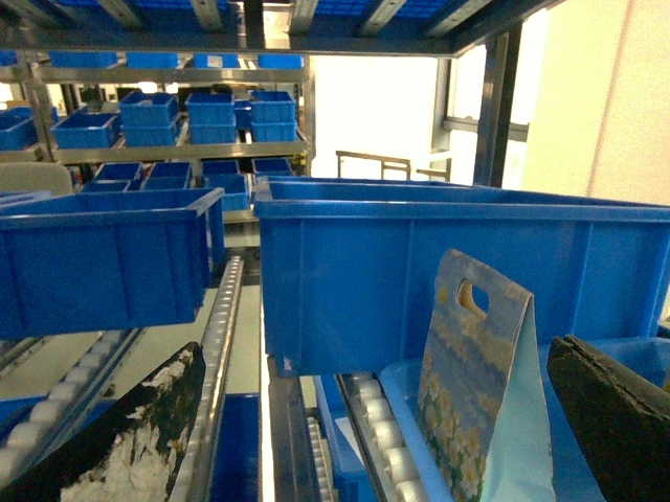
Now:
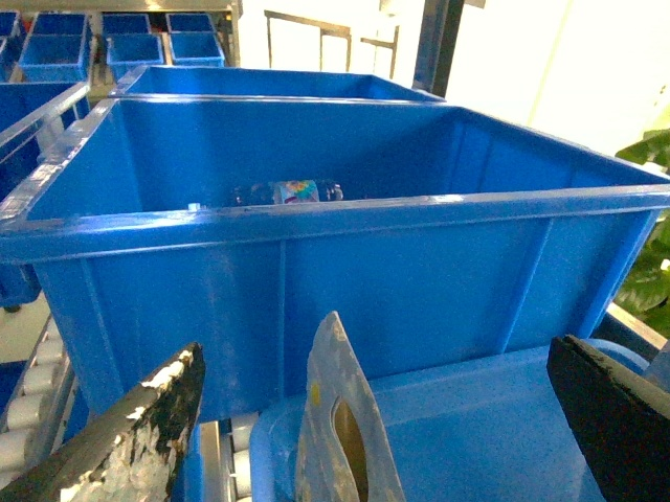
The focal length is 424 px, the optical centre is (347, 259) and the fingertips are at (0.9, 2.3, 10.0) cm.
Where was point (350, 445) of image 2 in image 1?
[472, 303]
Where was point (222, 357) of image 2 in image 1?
[362, 315]
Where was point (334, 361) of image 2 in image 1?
[456, 265]
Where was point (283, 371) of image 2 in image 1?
[403, 333]
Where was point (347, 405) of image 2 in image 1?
[468, 280]
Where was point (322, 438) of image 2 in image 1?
[450, 315]
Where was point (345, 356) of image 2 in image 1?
[464, 258]
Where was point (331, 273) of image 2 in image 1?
[440, 251]
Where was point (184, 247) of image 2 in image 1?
[356, 217]
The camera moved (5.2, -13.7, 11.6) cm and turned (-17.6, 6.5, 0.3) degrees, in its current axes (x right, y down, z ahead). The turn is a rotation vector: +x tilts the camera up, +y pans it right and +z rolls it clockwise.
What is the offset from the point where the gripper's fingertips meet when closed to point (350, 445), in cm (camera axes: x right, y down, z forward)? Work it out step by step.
Match in image 1: (472, 303)
Lens distortion: small
Without the rotation = (472, 303) rotated by (17.6, -6.5, -0.3) degrees = (422, 171)
Parallax in y = 171 − 445 = -274 px
Pixels from centre = 171 − 259 = -88 px
Depth = (focal length × move down − pixels from centre × move ahead) ÷ parallax = (424 × (-13.7) − (-88) × 11.6) ÷ (-274) = (-5808.8 − (-1020.8)) ÷ (-274) = -4788 ÷ (-274) = 17.5 cm
Right of the camera = (x − centre x) × depth ÷ focal length = (350 − 347) × 17.5 ÷ 424 = 0.1 cm
Down from the camera = (y − centre y) × depth ÷ focal length = (445 − 259) × 17.5 ÷ 424 = 7.7 cm
Offset = (right, down, depth) − fingertips = (0.1, 7.7, 17.5) − (0.9, 2.3, 10.0) = (-0.8, 5.4, 7.5) cm
Between the fingers? no
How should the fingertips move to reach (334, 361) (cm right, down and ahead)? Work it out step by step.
Match in image 1: (456, 265)
Lens distortion: small
Without the rotation = (456, 265) rotated by (17.6, -6.5, -0.3) degrees = (409, 132)
Parallax in y = 132 − 361 = -229 px
Pixels from centre = 132 − 259 = -127 px
Depth = (focal length × move down − pixels from centre × move ahead) ÷ parallax = (424 × (-13.7) − (-127) × 11.6) ÷ (-229) = (-5808.8 − (-1473.2)) ÷ (-229) = -4335.6 ÷ (-229) = 18.9 cm
Right of the camera = (x − centre x) × depth ÷ focal length = (334 − 347) × 18.9 ÷ 424 = -0.6 cm
Down from the camera = (y − centre y) × depth ÷ focal length = (361 − 259) × 18.9 ÷ 424 = 4.5 cm
Offset = (right, down, depth) − fingertips = (-0.6, 4.5, 18.9) − (0.9, 2.3, 10.0) = (-1.5, 2.2, 8.9) cm
Between the fingers? no
